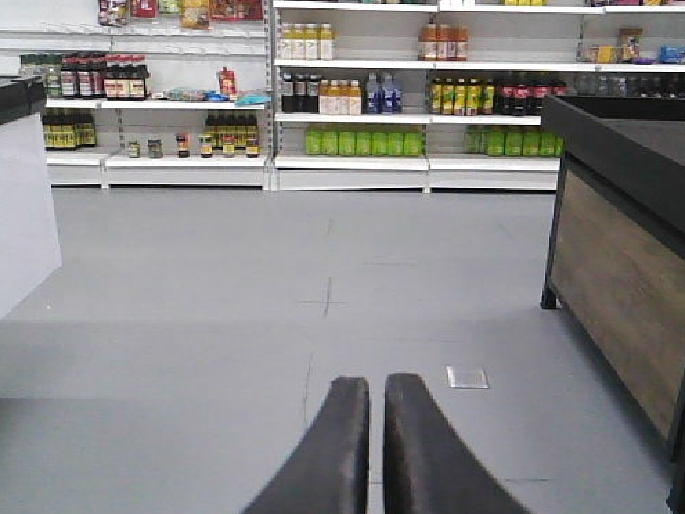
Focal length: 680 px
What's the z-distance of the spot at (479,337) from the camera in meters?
2.26 m
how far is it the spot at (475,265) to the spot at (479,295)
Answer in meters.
0.32 m
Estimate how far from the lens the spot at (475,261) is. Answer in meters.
2.95 m
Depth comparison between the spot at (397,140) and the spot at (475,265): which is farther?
the spot at (397,140)
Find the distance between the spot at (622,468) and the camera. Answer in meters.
1.62 m
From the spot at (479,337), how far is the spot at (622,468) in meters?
0.72 m
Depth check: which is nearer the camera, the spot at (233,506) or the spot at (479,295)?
the spot at (233,506)
